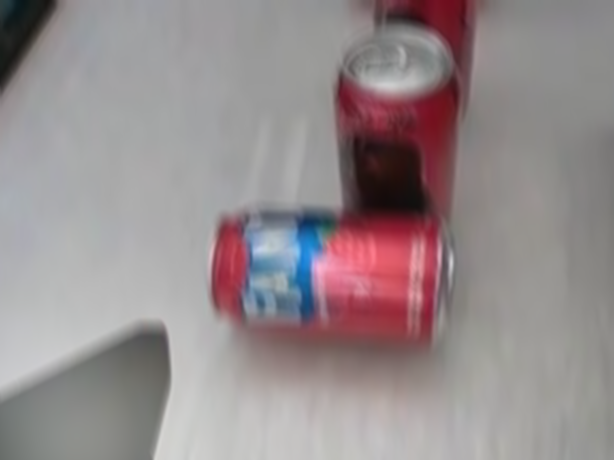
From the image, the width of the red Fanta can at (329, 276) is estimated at 2.5in.
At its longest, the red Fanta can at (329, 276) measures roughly 4.6in.
